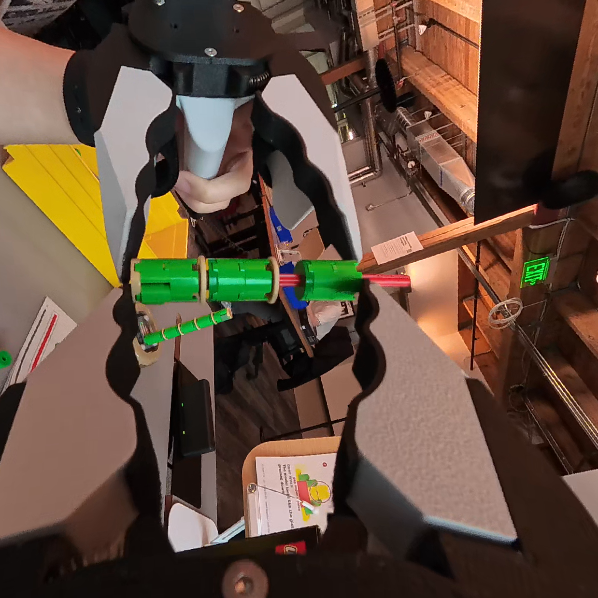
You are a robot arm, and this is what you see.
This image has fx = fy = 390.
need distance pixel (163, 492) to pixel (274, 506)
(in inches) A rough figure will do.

about 7 inches

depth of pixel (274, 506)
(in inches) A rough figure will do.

about 20 inches

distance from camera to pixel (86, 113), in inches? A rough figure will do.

about 10 inches

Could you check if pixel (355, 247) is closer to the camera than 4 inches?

nope

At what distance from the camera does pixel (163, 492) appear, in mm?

about 542 millimeters

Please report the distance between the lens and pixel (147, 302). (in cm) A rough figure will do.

about 13 centimeters

